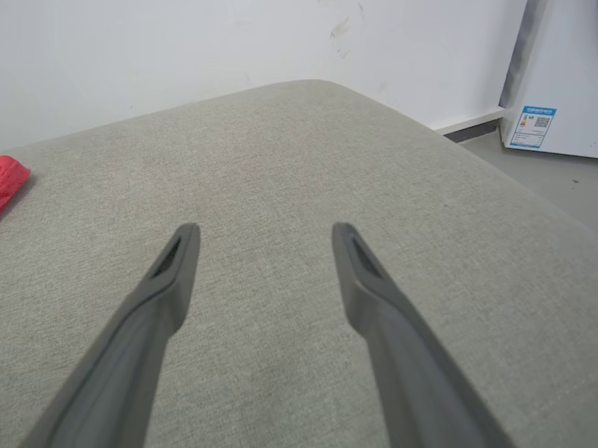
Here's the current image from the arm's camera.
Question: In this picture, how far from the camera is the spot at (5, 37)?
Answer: ~18.1 in

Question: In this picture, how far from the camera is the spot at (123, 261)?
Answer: ~8.9 in

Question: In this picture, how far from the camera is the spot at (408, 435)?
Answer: ~2.6 in

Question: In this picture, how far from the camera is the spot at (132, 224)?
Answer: ~9.9 in

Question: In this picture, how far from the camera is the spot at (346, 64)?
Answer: ~28.1 in

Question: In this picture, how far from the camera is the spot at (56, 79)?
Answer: ~20.4 in

